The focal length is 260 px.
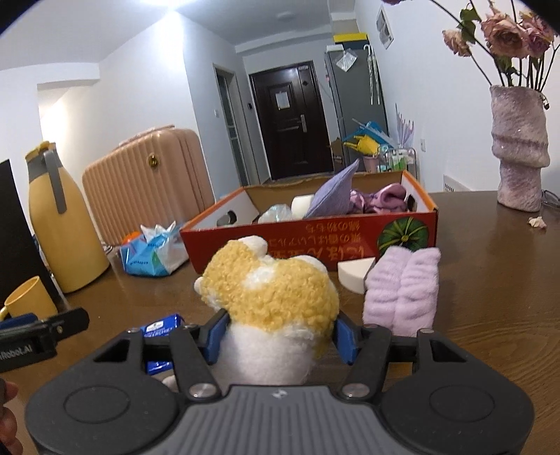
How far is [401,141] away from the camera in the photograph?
2.018 m

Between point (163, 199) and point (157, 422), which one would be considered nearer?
point (157, 422)

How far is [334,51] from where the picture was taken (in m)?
2.191

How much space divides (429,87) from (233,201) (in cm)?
140.8

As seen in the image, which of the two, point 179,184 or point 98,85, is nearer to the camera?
point 179,184

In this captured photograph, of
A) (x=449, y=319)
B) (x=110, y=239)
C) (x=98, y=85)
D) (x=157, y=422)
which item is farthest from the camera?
(x=98, y=85)

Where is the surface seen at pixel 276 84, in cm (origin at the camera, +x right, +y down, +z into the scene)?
(-7.7, -298.6, 394.2)

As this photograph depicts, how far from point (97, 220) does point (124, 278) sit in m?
0.248

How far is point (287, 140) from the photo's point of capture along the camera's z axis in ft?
14.506

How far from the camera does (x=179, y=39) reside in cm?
196.5

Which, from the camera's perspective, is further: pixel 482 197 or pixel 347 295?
pixel 482 197

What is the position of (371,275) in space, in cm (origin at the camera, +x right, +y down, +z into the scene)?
(7.5, 1.9, 20.8)

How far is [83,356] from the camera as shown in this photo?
0.776 feet

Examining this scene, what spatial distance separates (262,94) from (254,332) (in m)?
4.913

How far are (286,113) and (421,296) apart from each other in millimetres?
4731

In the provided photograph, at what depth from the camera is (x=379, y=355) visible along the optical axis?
74 mm

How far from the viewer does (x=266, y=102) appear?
4140 mm

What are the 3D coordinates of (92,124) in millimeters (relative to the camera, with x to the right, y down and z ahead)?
(-2577, -1759, 2557)

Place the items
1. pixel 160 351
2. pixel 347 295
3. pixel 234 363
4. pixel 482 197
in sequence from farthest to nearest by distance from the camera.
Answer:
pixel 482 197 → pixel 347 295 → pixel 234 363 → pixel 160 351

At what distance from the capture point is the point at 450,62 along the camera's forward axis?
2.410 feet

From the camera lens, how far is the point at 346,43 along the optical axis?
2.196 m

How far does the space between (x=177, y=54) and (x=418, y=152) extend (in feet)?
8.525

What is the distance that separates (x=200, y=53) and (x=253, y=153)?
6.244ft
